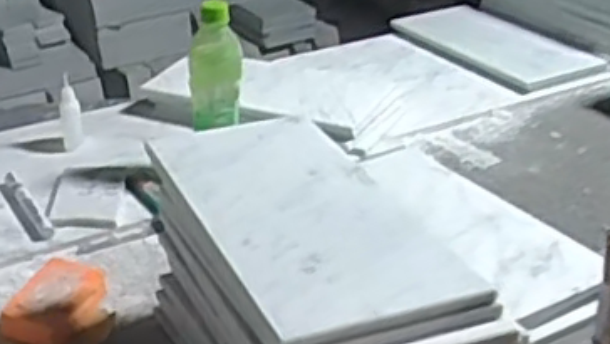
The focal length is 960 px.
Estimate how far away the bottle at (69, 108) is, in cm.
118.7
